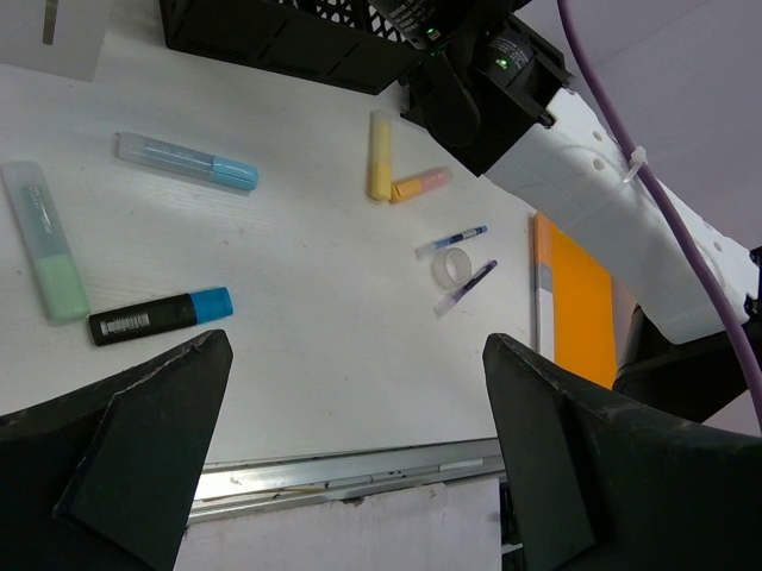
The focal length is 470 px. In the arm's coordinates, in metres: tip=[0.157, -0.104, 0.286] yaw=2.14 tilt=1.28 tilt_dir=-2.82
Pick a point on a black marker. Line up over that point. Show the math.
Black marker: pixel (143, 319)
Where the gripper would land: (135, 395)
Error right in the image ≈ -0.006 m
Error up in the image ≈ 0.055 m
Image right, in the arm's axes = (cos(yaw), sin(yaw)) = (cos(2.14), sin(2.14)) = (-0.539, 0.842)
Image up, in the arm's axes = (-sin(yaw), cos(yaw)) = (-0.842, -0.539)
Move = error right × image right + error up × image up = -0.006 × (-0.539, 0.842) + 0.055 × (-0.842, -0.539) = (-0.043, -0.035) m
New position = tip + move = (0.157, -0.104) + (-0.043, -0.035) = (0.114, -0.139) m
Distance to move = √((-0.043)² + (-0.035)²) = 0.055 m
Lined up before the move (within 0.02 m)? 0.055 ≥ 0.02, so no
